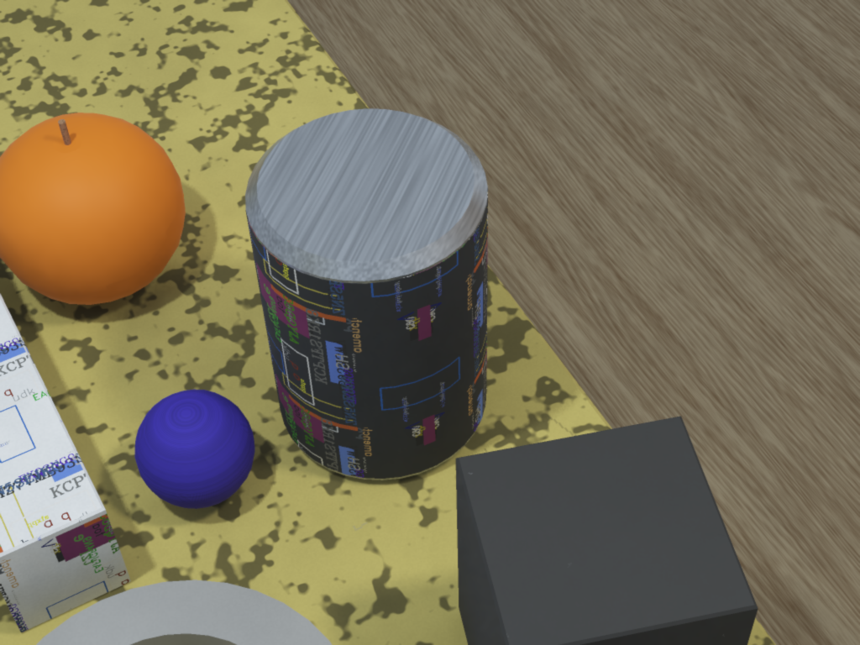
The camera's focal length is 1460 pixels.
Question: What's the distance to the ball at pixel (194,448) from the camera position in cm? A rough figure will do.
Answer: 47

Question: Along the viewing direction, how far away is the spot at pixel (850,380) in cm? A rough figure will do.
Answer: 134

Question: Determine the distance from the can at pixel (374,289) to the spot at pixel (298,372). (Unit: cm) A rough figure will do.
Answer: 6

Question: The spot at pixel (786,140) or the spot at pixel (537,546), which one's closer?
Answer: spot at pixel (537,546)

